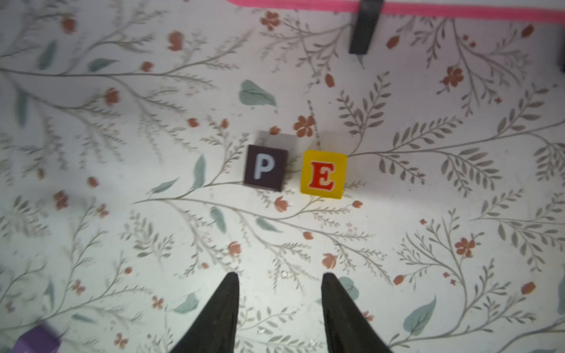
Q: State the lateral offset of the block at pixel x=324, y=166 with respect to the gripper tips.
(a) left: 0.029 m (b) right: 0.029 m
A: (b) right: 0.029 m
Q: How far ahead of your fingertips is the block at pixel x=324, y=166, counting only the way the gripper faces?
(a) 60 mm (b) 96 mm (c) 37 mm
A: (a) 60 mm
